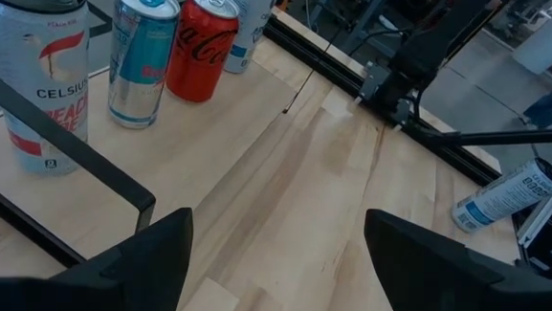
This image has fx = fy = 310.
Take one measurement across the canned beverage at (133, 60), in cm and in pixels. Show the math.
Physical span ~ 5.0 cm
Edges: (111, 59), (167, 63)
Apparent span = sqrt((167 - 111)**2 + (63 - 59)**2) = 56 px
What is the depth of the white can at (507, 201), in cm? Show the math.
Physical span ~ 5.9 cm
Edges: (496, 179), (514, 213)
Apparent span = sqrt((514 - 496)**2 + (213 - 179)**2) = 38 px
Distance from the camera = focal length * physical span / apparent span = 310 * 5.9 / 38 = 48.1 cm
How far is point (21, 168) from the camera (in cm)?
26.9
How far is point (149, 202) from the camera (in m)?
0.149
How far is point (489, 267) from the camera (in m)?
0.065
